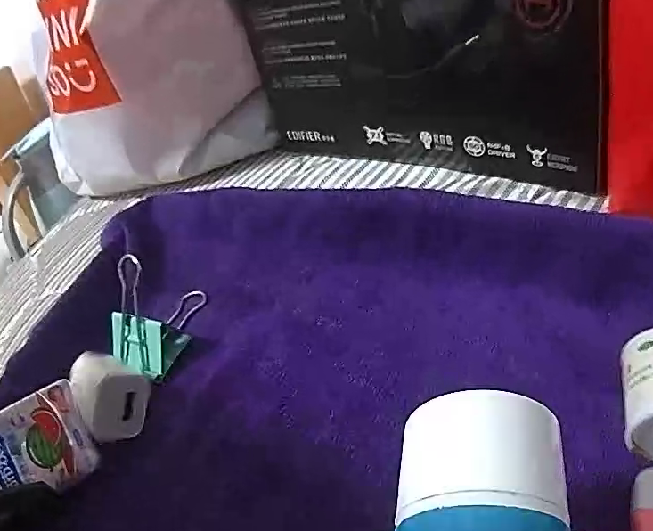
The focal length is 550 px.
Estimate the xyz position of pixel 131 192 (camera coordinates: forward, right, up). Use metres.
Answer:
(0.434, -0.162, 0.066)

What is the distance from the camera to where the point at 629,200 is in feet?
0.71

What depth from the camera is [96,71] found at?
0.31 metres

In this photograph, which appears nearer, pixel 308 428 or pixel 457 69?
pixel 308 428

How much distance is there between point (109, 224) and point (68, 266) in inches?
3.99

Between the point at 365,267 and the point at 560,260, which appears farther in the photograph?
the point at 365,267

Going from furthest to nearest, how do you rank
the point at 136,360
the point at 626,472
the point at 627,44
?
1. the point at 136,360
2. the point at 627,44
3. the point at 626,472

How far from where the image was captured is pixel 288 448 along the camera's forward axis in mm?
184

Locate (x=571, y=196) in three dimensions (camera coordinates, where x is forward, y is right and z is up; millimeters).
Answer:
(250, 117, 38)

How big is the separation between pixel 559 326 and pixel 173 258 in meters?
0.20

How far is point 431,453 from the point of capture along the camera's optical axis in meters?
0.10

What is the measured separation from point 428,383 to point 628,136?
0.444 ft

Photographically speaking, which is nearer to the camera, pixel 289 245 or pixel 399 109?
pixel 289 245

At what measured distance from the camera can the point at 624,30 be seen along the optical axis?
0.18 meters

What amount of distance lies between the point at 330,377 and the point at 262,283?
72mm

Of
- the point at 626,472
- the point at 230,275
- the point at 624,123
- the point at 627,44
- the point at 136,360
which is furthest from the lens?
the point at 230,275

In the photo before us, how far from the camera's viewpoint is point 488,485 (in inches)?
3.44

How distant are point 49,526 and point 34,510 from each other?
24 mm

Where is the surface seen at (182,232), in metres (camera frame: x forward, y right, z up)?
(0.289, -0.078, 0.020)

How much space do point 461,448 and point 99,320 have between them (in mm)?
229

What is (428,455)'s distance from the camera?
0.323ft

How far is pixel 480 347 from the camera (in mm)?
188

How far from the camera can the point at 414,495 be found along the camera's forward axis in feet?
0.31
